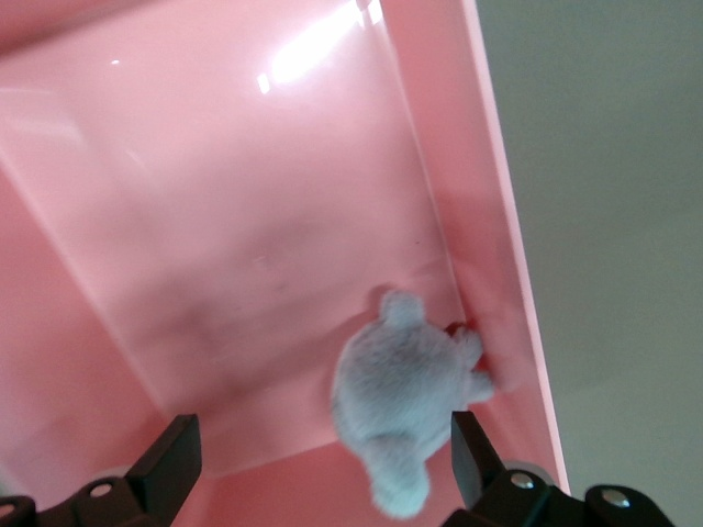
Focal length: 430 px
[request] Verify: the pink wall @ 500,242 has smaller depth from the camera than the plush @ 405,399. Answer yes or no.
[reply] Yes
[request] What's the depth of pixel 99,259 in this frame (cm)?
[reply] 25.2 cm
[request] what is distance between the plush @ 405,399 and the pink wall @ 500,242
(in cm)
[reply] 9.8 cm
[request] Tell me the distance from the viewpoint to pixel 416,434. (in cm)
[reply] 21.9 cm
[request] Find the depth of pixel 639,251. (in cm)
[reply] 27.5 cm
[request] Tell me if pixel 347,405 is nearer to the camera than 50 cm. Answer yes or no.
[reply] Yes
